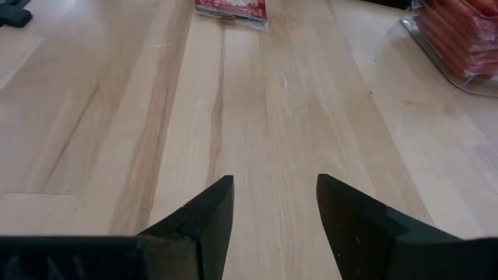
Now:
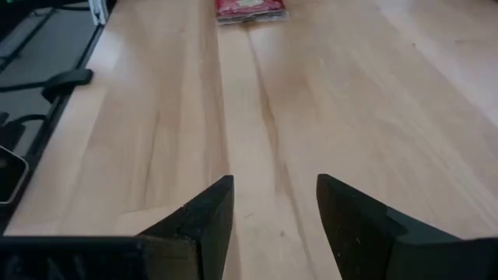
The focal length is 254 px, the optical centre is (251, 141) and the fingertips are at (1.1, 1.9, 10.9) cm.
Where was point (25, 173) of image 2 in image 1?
out of view
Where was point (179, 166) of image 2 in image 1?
[103, 152]
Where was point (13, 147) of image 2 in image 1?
out of view
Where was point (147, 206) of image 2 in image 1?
[48, 191]
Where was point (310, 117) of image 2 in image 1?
[258, 134]
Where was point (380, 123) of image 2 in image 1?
[322, 158]
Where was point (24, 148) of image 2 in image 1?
out of view
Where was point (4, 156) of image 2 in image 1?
out of view
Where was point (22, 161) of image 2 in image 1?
out of view
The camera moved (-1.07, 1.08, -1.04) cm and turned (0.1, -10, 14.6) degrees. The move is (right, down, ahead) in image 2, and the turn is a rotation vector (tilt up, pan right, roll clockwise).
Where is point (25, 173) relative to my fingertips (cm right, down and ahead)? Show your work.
Match in image 1: out of view, so can't triangulate
Estimated depth ≈ 22.3 cm
Right of the camera ≈ -20.1 cm
Down from the camera ≈ 2.8 cm
Offset = (right, down, depth) - fingertips = (-20.1, 2.8, 22.3) - (1.1, 1.9, 10.9) = (-21.2, 0.9, 11.4) cm
Is that point where the fingertips would close? no
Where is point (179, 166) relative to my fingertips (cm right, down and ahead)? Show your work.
Match in image 1: (103, 152)
Lens distortion: small, but there's too little parallax to triangulate reliably
Estimated depth ≈ 22.1 cm
Right of the camera = (x - centre x) * depth / focal length = (179 - 251) * 22.1 / 254 = -6.3 cm
Down from the camera = (y - centre y) * depth / focal length = (166 - 141) * 22.1 / 254 = 2.2 cm
Offset = (right, down, depth) - fingertips = (-6.3, 2.2, 22.1) - (1.1, 1.9, 10.9) = (-7.4, 0.3, 11.2) cm
Is that point where the fingertips would close? no
